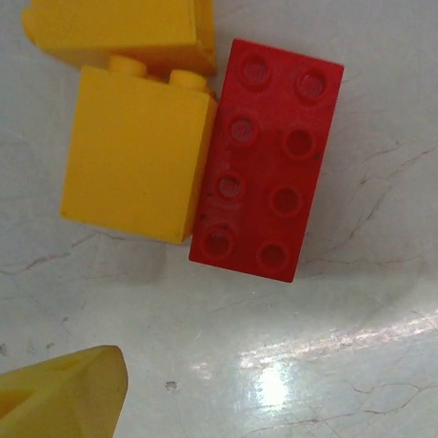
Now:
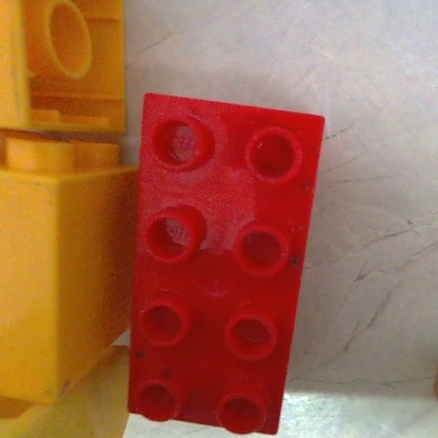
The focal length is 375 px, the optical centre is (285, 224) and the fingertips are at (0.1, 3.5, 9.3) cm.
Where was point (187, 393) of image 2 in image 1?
[238, 239]
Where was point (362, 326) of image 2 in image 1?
[363, 218]
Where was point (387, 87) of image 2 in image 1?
[383, 50]
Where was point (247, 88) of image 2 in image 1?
[291, 45]
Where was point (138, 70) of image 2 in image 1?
[219, 30]
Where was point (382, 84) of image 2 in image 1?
[380, 48]
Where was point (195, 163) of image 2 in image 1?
[260, 87]
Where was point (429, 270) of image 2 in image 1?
[410, 178]
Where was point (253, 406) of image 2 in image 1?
[281, 250]
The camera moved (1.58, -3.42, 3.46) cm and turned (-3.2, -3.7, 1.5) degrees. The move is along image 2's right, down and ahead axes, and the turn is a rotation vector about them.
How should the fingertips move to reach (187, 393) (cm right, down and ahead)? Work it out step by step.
Same point in image 1: (238, 239)
Lens distortion: small
Corrected for the turn = (238, 239) rotated by (3.2, 3.7, -1.5) degrees = (263, 219)
Shift in y = 219 - 393 = -174 px
Pixels from centre = 219 - 224 = -5 px
Depth = (focal length * move down - pixels from centre * move ahead) / shift = (375 * (-3.42) - (-5) * 3.46) / (-174) = (-1282.5 - (-17.3)) / (-174) = -1265.2 / (-174) = 7.3 cm
Right of the camera = (x - centre x) * depth / focal length = (187 - 285) * 7.3 / 375 = -1.9 cm
Down from the camera = (y - centre y) * depth / focal length = (393 - 224) * 7.3 / 375 = 3.3 cm
Offset = (right, down, depth) - fingertips = (-1.9, 3.3, 7.3) - (0.1, 3.5, 9.3) = (-2.0, -0.2, -2.0) cm
Would the fingertips close on that exact spot? maybe
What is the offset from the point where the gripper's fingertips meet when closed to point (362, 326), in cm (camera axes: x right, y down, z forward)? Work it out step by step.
Same point in image 1: (363, 218)
Lens distortion: small
Corrected for the turn = (363, 218) rotated by (3.2, 3.7, -1.5) degrees = (388, 194)
Shift in y = 194 - 326 = -132 px
Pixels from centre = 194 - 224 = -30 px
Depth = (focal length * move down - pixels from centre * move ahead) / shift = (375 * (-3.42) - (-30) * 3.46) / (-132) = (-1282.5 - (-103.8)) / (-132) = -1178.7 / (-132) = 8.9 cm
Right of the camera = (x - centre x) * depth / focal length = (362 - 285) * 8.9 / 375 = 1.8 cm
Down from the camera = (y - centre y) * depth / focal length = (326 - 224) * 8.9 / 375 = 2.4 cm
Offset = (right, down, depth) - fingertips = (1.8, 2.4, 8.9) - (0.1, 3.5, 9.3) = (1.7, -1.1, -0.4) cm
Would the fingertips close on that exact spot? maybe
